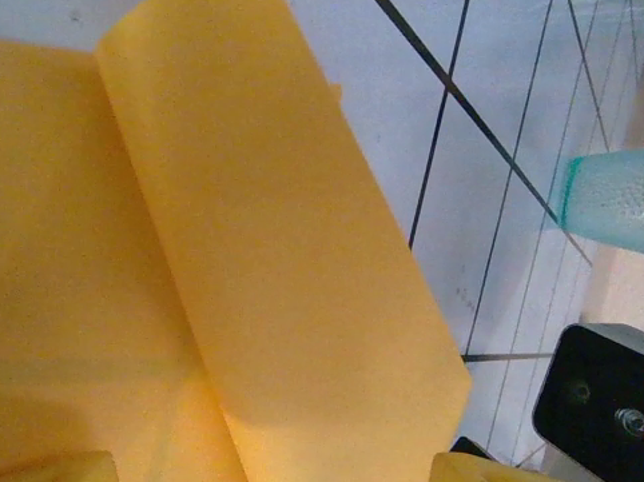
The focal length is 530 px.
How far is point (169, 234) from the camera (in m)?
0.089
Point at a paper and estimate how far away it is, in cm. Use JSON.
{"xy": [278, 294], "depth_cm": 8.9}
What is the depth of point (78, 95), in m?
0.080
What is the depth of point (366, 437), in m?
0.104
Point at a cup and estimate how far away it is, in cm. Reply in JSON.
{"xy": [633, 202], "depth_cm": 33.3}
